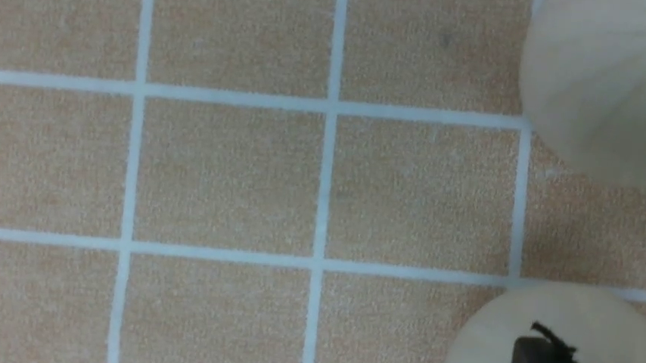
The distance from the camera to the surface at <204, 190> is 17.0 centimeters.
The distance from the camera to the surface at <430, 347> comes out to 16.4 centimeters.
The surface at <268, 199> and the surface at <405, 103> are 4.1 centimeters apart.
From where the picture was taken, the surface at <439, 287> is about 16.5 centimeters away.
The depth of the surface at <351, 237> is 16.7 centimeters.
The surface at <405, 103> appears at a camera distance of 16.9 centimeters.
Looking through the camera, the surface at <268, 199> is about 16.9 centimeters away.
